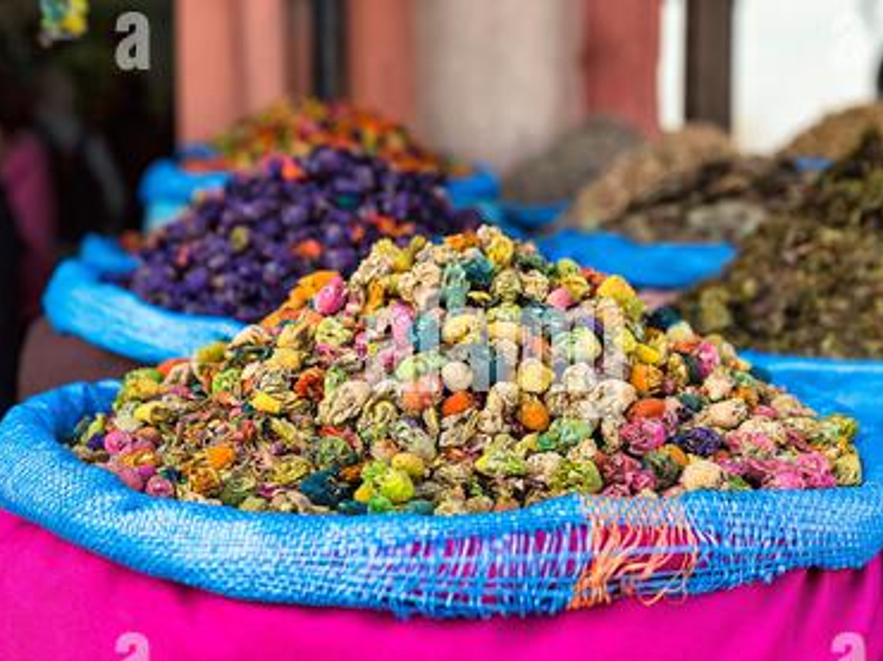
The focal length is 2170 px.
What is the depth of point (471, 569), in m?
1.225
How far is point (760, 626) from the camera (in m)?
1.284
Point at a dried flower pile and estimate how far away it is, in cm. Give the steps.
Position in the image: (461, 399)
Endpoints: (82, 428), (848, 421)
Apparent span = √((848 − 82)² + (428 − 421)²) = 766 px
Actual span ≈ 48.6 cm
Distance = focal length × actual span ÷ apparent span = 2170 × 48.6 ÷ 766 = 137.7 cm
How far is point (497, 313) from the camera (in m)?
1.393
